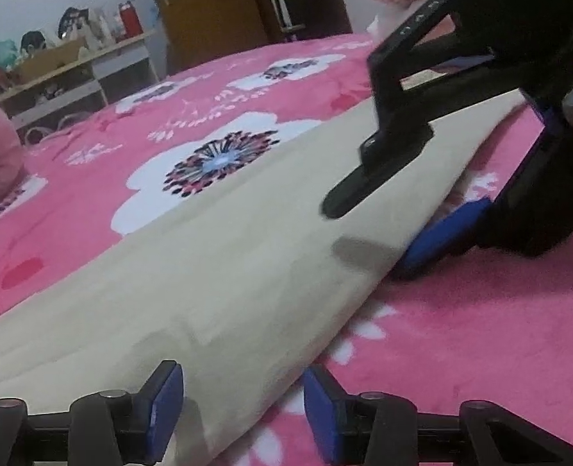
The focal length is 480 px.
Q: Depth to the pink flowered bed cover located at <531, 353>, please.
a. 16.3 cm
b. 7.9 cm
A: a.
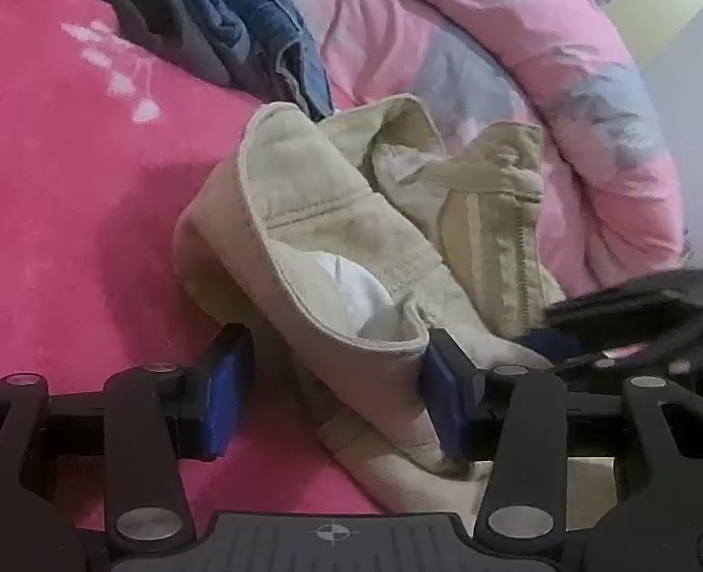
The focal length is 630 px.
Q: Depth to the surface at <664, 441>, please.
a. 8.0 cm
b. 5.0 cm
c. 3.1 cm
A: a.
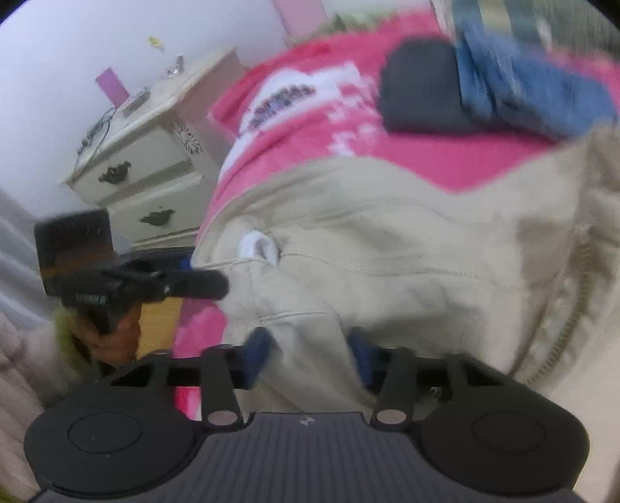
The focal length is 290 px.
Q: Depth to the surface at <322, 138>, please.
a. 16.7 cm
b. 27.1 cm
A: b.
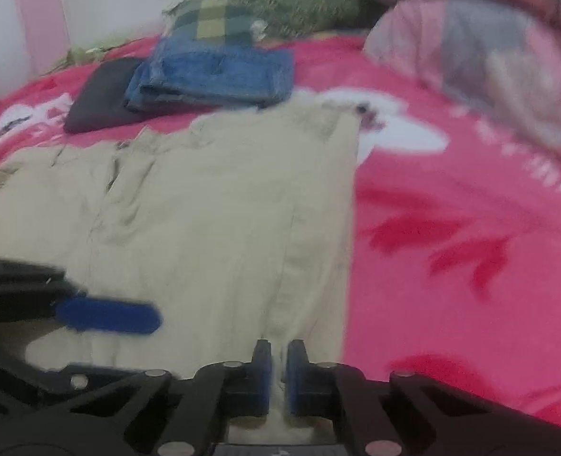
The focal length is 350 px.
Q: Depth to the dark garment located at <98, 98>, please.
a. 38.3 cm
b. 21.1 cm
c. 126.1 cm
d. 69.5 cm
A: a.
